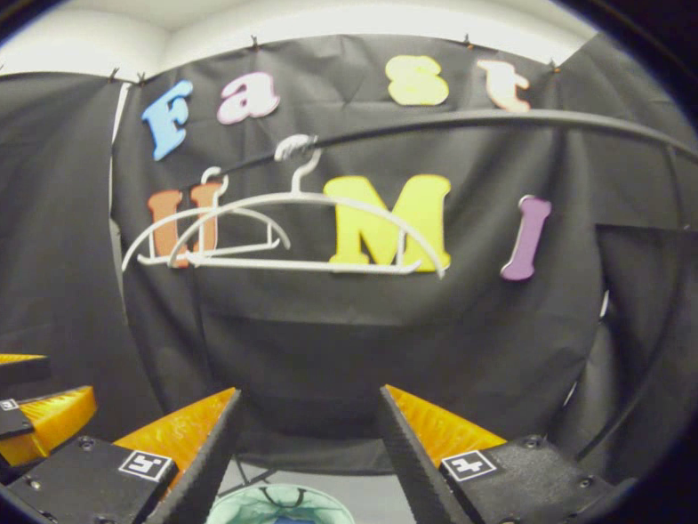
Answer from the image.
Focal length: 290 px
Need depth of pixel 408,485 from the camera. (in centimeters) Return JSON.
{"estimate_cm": 7.6}

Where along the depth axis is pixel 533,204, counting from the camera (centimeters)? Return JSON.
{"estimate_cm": 73.0}

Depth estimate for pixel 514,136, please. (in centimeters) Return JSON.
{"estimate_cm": 70.2}

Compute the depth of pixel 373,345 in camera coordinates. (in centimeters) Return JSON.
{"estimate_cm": 82.0}

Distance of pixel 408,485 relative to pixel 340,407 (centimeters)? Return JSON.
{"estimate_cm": 91.4}

